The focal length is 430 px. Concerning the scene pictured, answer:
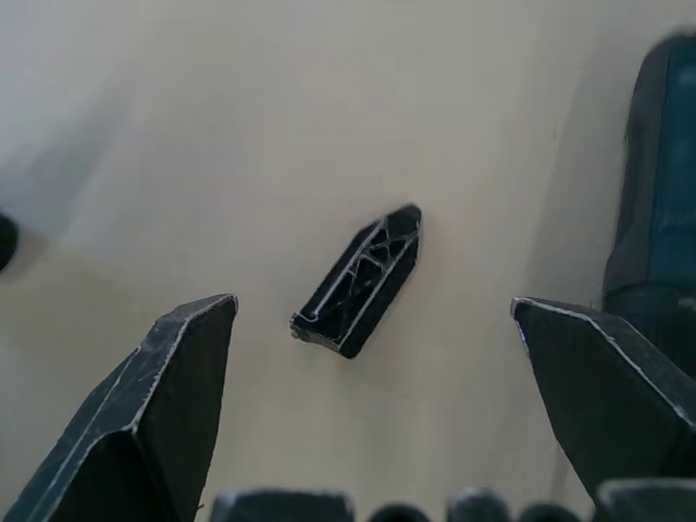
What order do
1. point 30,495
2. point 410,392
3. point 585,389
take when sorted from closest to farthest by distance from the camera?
point 30,495 → point 585,389 → point 410,392

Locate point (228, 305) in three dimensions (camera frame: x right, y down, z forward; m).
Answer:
(-0.028, 0.011, 0.098)

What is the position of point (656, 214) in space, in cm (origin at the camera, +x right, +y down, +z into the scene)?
(10.9, -1.5, 14.8)

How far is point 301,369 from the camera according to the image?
0.161m

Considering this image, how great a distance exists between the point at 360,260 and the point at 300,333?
3.7 cm

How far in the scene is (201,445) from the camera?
0.075 meters

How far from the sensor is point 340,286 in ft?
0.547

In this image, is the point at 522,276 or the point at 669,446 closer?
the point at 669,446

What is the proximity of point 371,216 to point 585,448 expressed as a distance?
123 mm

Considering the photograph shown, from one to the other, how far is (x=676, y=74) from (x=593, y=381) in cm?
16.9

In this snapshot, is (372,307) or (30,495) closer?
(30,495)

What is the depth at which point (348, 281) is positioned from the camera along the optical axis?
0.168 m

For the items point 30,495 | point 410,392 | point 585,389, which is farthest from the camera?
point 410,392

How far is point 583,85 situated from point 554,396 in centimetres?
17.3

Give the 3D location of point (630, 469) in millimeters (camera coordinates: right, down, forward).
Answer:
(44, 33, 65)

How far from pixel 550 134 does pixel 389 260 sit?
0.317ft

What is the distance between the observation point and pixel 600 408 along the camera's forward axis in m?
0.072

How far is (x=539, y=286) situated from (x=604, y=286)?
0.071ft

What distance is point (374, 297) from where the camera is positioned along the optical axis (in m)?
0.167

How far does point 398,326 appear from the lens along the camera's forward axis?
0.535 ft

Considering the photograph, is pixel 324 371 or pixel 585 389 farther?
pixel 324 371

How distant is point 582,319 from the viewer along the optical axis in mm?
77

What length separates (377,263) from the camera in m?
0.170
